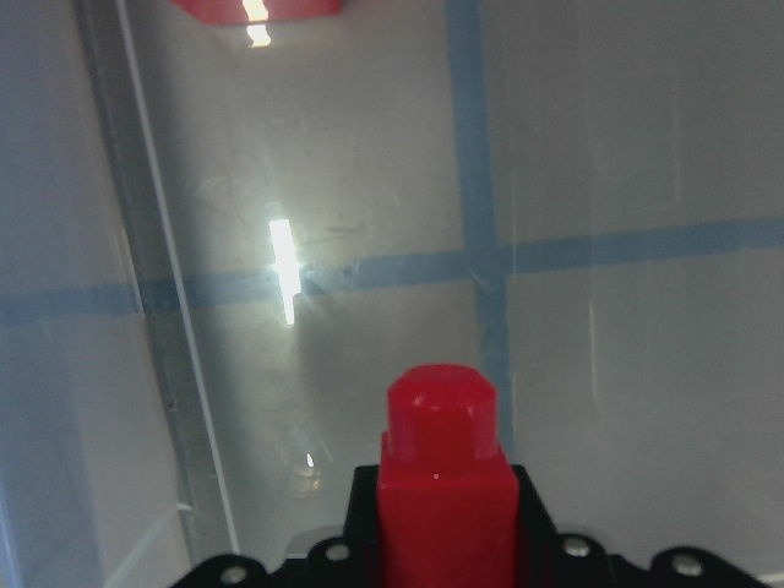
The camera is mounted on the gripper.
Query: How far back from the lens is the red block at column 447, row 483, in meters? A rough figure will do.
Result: 0.12
